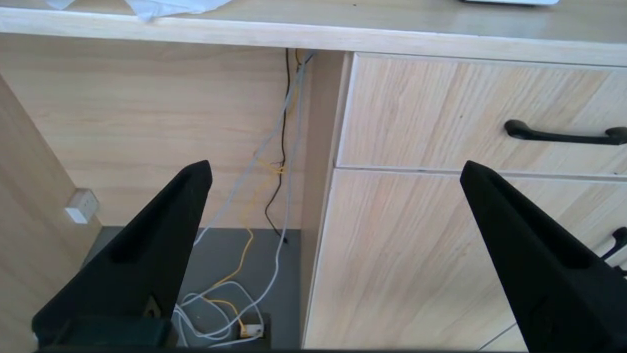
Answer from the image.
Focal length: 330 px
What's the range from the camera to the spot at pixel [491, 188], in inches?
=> 4.4 in from the camera.
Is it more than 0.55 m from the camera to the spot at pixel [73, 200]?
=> yes
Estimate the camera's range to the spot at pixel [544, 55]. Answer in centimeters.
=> It's roughly 27.2 cm from the lens.
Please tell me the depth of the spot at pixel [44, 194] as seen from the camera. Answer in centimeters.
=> Looks like 91.8 cm.
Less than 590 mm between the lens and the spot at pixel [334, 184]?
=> yes
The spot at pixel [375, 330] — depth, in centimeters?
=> It's 70.4 cm away.
